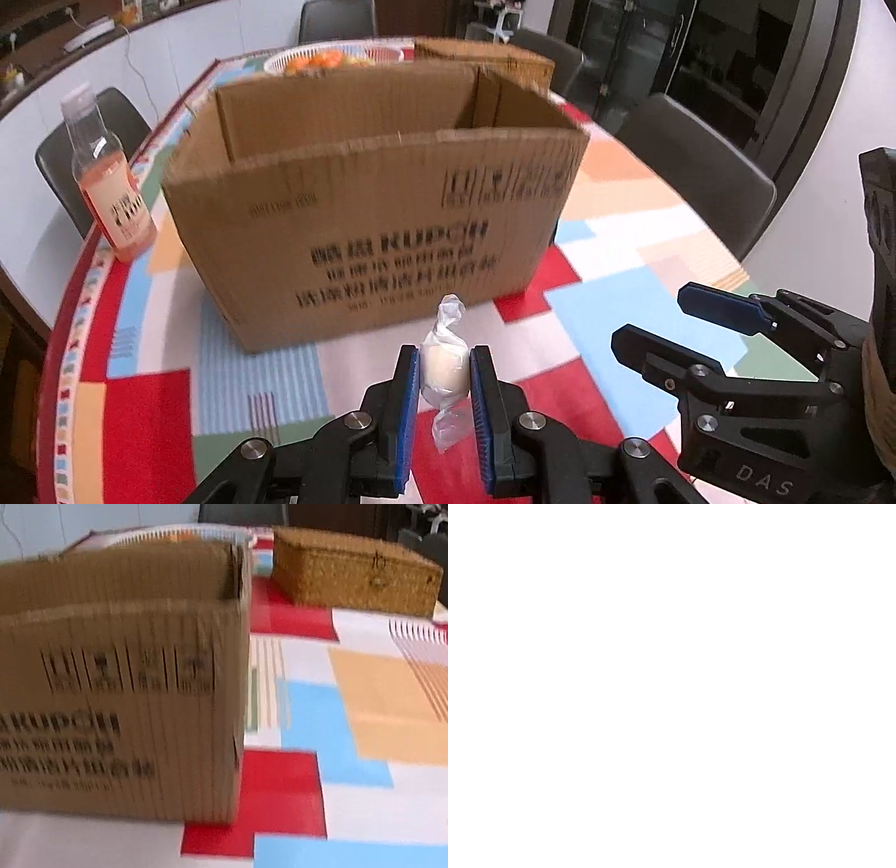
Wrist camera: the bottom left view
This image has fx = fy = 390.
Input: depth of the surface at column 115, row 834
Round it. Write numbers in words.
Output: Twenty-three centimetres.
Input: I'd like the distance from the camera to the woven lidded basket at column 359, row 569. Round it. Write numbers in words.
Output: Fifty-three centimetres.
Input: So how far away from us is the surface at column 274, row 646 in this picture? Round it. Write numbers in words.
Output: Forty-five centimetres.
